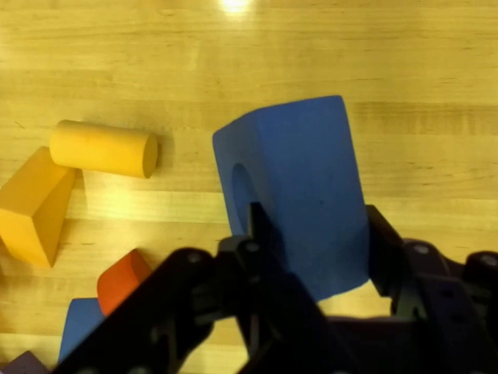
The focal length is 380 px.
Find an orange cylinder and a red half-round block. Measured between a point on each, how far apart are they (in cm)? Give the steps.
Orange cylinder: pixel (102, 149), depth ≈ 29.2 cm
Red half-round block: pixel (120, 280), depth ≈ 30.1 cm
Difference across the image ≈ 10.3 cm
Depth difference = 30.1 - 29.2 = 0.9 cm
Total distance = √(difference across the image² + depth difference²) = √(10.3² + 0.9²) = 10.3 cm
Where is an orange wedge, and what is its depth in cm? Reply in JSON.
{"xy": [32, 204], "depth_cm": 29.1}
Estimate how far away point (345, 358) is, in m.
0.072
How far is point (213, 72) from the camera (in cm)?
32.6
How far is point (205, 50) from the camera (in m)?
0.326
